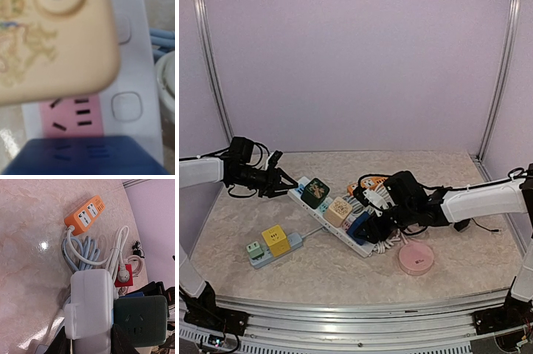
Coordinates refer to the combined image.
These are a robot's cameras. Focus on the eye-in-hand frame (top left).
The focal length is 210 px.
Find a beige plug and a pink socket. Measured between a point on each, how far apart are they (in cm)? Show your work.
Beige plug: at (29, 39), depth ≈ 5.7 cm
Pink socket: at (73, 116), depth ≈ 11.1 cm
Gap across the image ≈ 3.1 cm
Depth gap = 11.1 − 5.7 = 5.4 cm
Distance = √(gap across the image² + depth gap²) = √(3.1² + 5.4²) = 6.2 cm
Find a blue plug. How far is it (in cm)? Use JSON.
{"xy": [83, 159], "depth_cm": 7.8}
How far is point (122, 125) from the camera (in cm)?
10.9
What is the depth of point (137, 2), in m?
0.106
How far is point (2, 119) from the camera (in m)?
0.212
